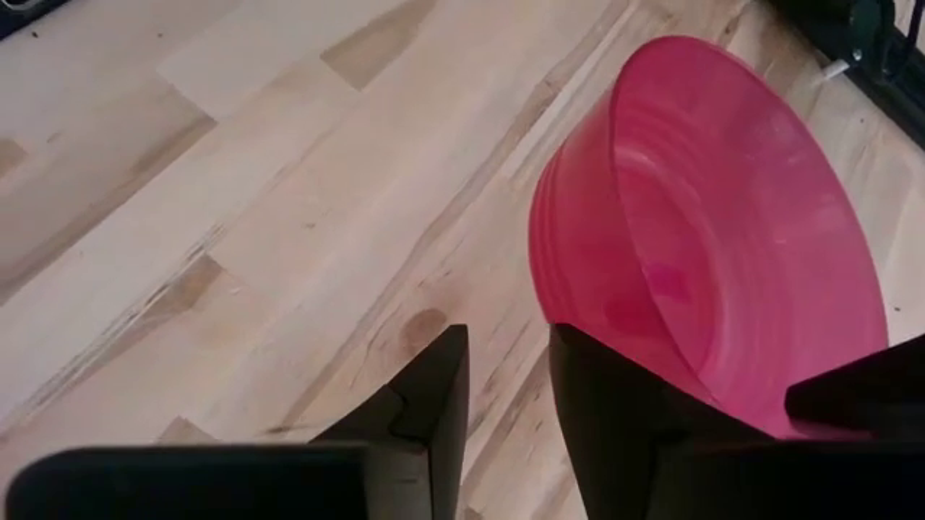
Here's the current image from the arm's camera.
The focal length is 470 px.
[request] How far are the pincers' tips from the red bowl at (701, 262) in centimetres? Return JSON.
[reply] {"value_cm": 9.7}
